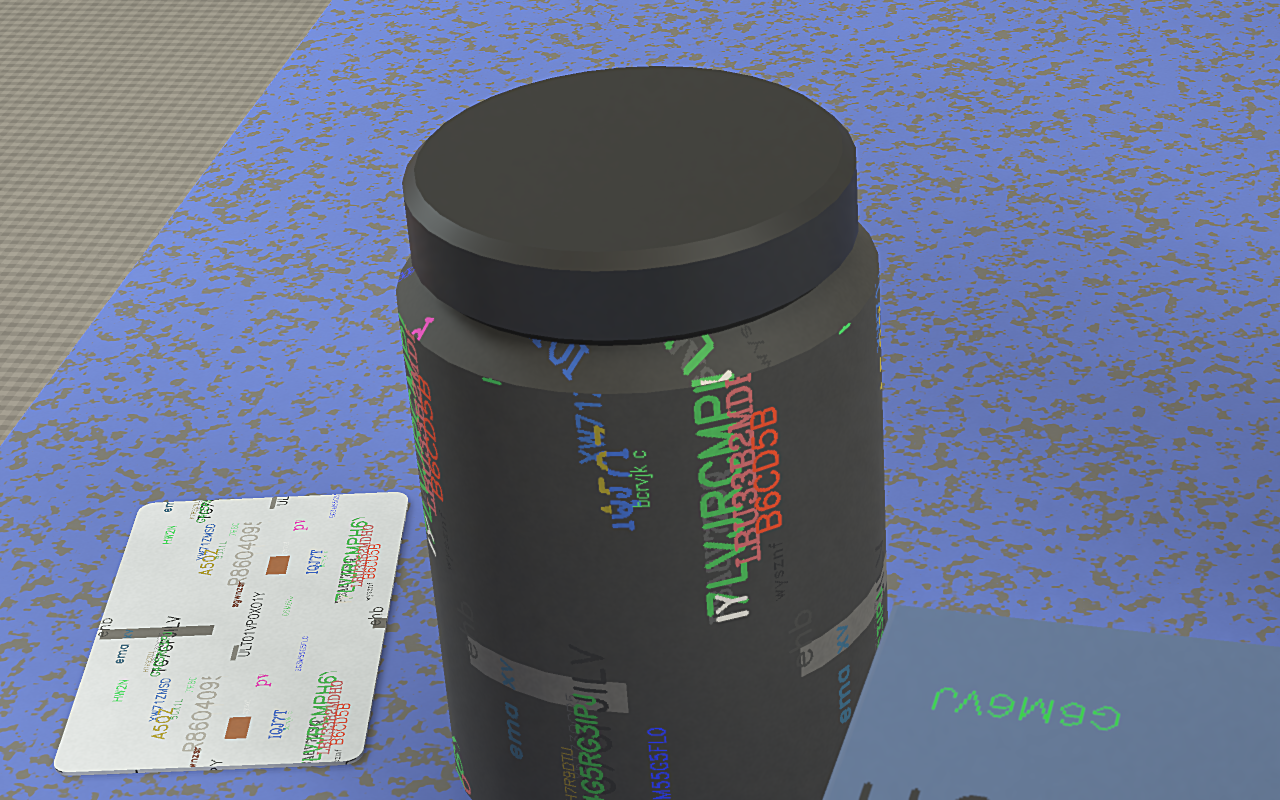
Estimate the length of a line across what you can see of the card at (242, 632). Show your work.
Actual size ≈ 5.4 cm
Edge pixels: (95, 639), (385, 627)
Apparent size = √((385 - 95)² + (639 - 627)²) = 290 px
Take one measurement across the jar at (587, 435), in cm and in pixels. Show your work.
Actual size ≈ 7.1 cm
Edge pixels: (414, 440), (882, 429)
Apparent size = √((882 - 414)² + (440 - 429)²) = 468 px
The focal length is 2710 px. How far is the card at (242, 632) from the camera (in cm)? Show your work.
Depth = focal length × actual size / apparent size = 2710 × 5.4 / 290 = 50.5 cm
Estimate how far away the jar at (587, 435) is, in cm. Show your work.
Depth = focal length × actual size / apparent size = 2710 × 7.1 / 468 = 41.1 cm
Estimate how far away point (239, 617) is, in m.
0.504
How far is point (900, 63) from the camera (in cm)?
70.5
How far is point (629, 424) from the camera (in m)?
0.384
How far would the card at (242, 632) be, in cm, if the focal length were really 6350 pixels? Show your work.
Depth = focal length × actual size / apparent size = 6350 × 5.4 / 290 = 118.2 cm
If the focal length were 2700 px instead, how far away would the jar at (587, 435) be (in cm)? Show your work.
Depth = focal length × actual size / apparent size = 2700 × 7.1 / 468 = 41.0 cm
